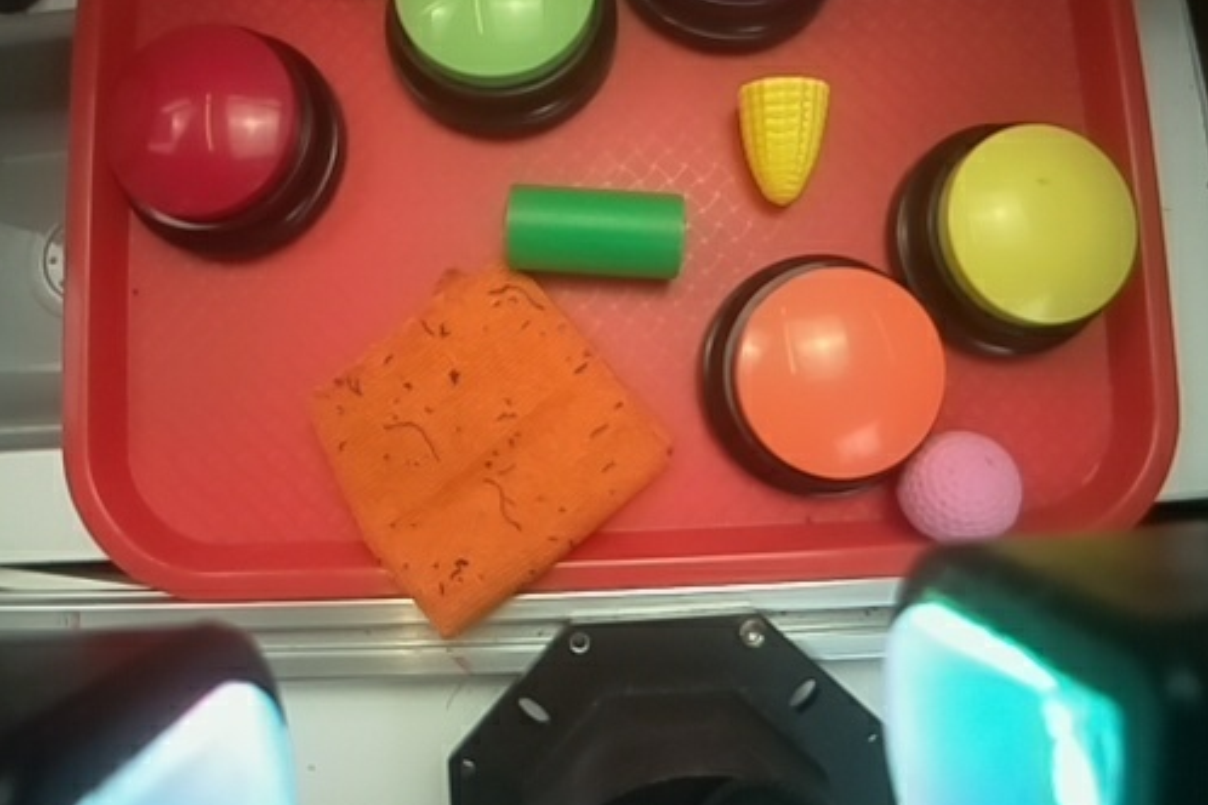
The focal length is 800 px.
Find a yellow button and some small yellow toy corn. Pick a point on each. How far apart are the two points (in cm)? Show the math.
Yellow button: pixel (1034, 224), depth ≈ 26.2 cm
Small yellow toy corn: pixel (787, 136), depth ≈ 28.2 cm
Offset across the image ≈ 8.6 cm
Depth offset = 28.2 - 26.2 = 2.0 cm
Straight-line distance = √(offset across the image² + depth offset²) = √(8.6² + 2.0²) = 8.8 cm
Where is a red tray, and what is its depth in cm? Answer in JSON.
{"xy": [226, 474], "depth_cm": 29.8}
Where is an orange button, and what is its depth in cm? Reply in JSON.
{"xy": [835, 369], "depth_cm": 26.2}
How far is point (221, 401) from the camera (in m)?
0.300
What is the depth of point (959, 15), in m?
0.310
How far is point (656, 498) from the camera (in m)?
0.293
